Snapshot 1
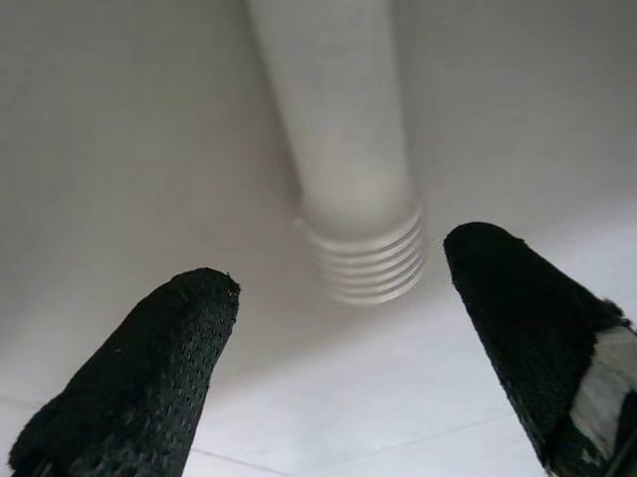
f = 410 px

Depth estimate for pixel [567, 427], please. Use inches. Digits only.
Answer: 2.4
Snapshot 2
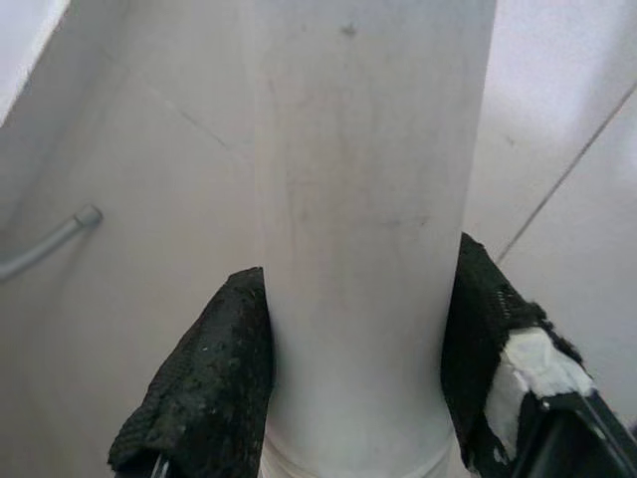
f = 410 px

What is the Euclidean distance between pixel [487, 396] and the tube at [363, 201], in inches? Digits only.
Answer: 1.4
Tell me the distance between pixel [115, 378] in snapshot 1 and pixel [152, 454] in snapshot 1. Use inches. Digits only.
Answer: 0.5
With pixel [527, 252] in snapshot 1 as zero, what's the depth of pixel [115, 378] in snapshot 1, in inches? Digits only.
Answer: -0.9
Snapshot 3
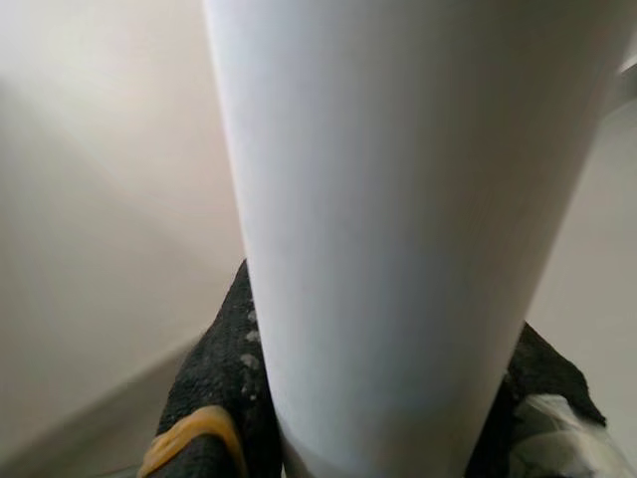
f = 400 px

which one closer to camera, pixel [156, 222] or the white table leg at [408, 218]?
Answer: white table leg at [408, 218]
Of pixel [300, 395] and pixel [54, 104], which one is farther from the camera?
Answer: pixel [54, 104]
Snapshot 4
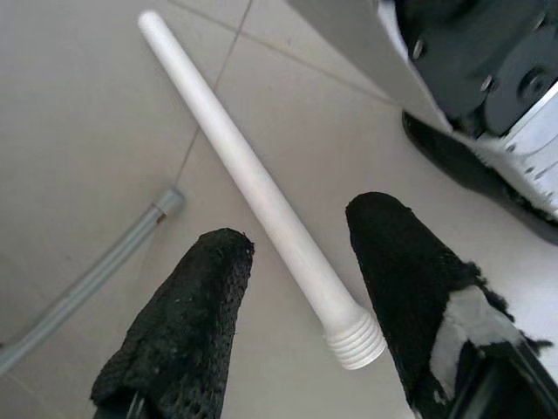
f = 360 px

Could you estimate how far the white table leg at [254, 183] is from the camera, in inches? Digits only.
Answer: 13.5
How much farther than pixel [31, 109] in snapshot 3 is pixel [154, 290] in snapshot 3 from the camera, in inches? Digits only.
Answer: 5.2
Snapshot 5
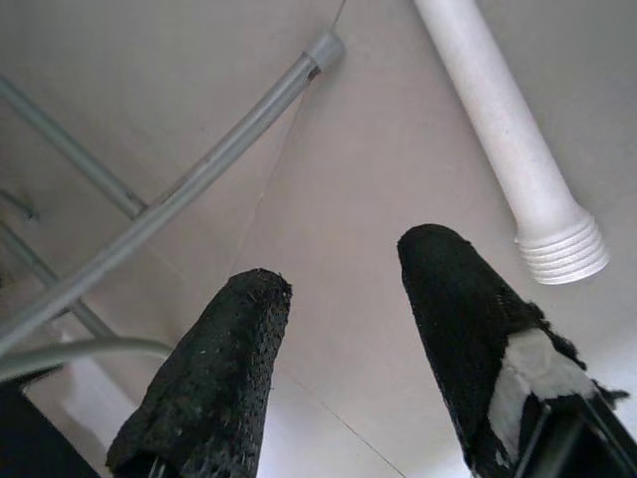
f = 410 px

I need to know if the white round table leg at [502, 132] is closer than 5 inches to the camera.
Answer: no
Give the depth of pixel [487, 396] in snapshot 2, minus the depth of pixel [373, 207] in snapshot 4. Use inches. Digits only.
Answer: -1.1
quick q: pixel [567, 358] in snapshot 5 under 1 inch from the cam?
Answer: no
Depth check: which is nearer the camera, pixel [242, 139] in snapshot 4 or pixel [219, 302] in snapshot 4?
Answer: pixel [219, 302] in snapshot 4
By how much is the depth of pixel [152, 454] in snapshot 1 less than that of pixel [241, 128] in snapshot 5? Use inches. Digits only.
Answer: 11.4
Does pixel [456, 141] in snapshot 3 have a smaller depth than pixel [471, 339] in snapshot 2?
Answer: yes
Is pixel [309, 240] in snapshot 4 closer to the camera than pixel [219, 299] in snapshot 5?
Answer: no
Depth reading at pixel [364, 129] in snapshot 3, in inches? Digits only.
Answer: 1.8
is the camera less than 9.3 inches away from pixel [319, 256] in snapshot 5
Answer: no
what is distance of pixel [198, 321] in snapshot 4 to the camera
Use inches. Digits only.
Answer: 2.4
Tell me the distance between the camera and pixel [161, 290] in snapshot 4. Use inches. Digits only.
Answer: 2.7
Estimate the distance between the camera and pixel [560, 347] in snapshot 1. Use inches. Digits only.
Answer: 2.5
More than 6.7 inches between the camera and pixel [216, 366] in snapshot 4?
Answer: no
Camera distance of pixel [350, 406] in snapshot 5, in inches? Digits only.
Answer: 20.6
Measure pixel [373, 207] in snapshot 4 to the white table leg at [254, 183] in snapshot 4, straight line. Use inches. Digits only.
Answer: 10.2
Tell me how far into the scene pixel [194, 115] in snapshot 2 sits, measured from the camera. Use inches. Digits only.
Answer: 23.1
